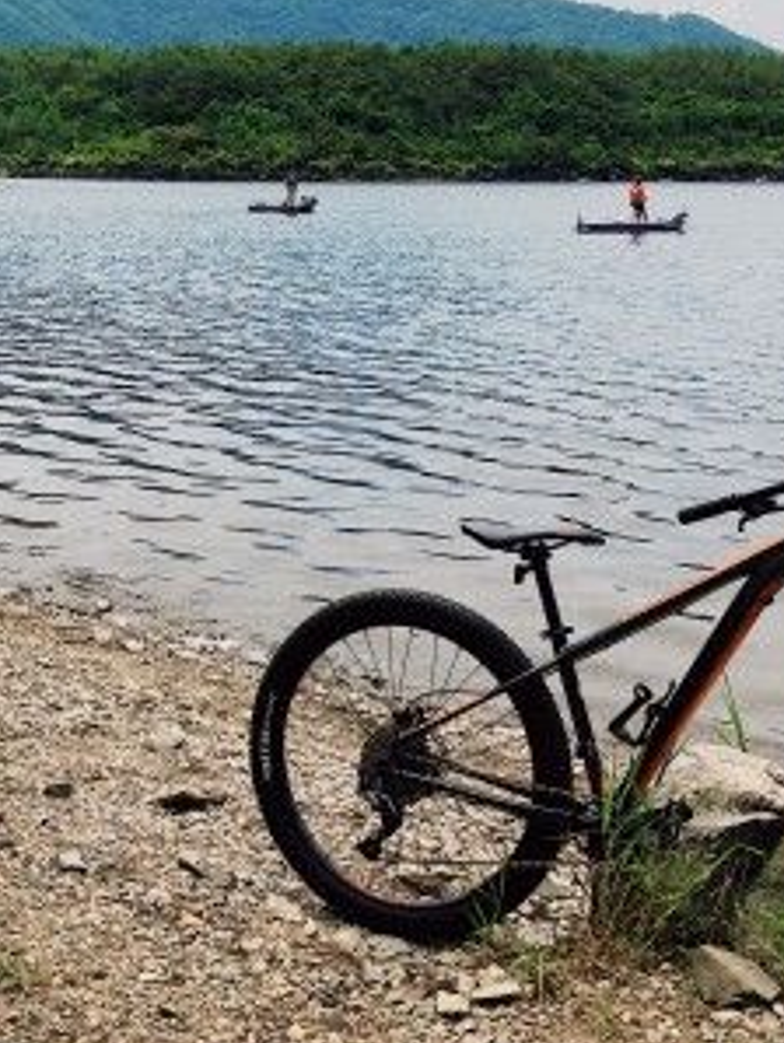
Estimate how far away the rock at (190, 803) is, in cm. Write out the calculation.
Opposite edges: (154, 804), (228, 797)
Physical span ~ 37.9 cm
Span in the image = sqrt((228 - 154)**2 + (804 - 797)**2) = 74 px
Focal length ~ 1530 px
Distance from the camera = focal length * physical span / span in the image = 1530 * 37.9 / 74 = 783.6 cm
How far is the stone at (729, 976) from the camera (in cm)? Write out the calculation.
Opposite edges: (687, 958), (780, 995)
Physical span ~ 37.8 cm
Span in the image = sqrt((780 - 687)**2 + (995 - 958)**2) = 100 px
Distance from the camera = focal length * physical span / span in the image = 1530 * 37.8 / 100 = 578.3 cm
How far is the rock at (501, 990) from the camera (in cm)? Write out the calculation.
Opposite edges: (468, 994), (528, 991)
Physical span ~ 22.9 cm
Span in the image = sqrt((528 - 468)**2 + (994 - 991)**2) = 60 px
Distance from the camera = focal length * physical span / span in the image = 1530 * 22.9 / 60 = 584.0 cm
